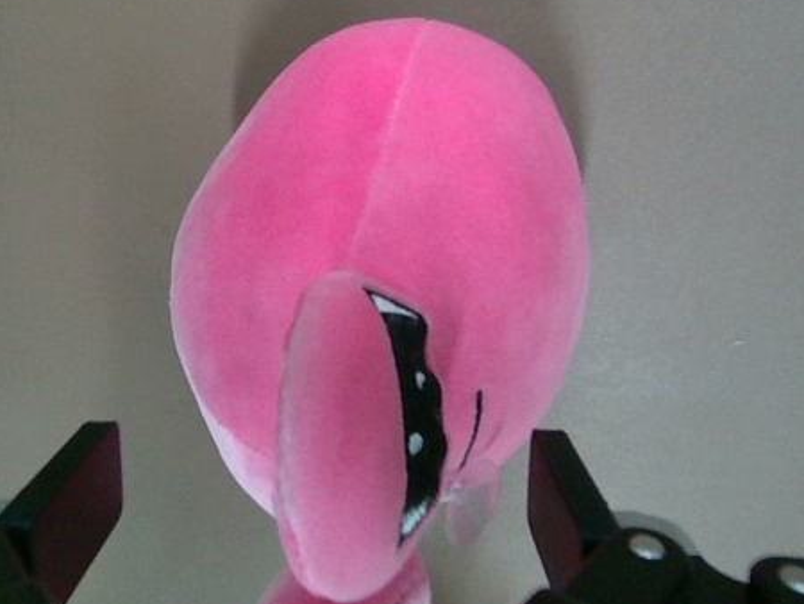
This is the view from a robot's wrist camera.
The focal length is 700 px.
**Question:** By how much, and which way, is the toy located at (401, 238) off to the side of the gripper (mm)? No need to be exact.
**Answer:** right: 18

**Question:** Would the toy located at (401, 238) remain out ahead of the end effector after it moves 20 millimetres forward? Answer yes or no.
**Answer:** no

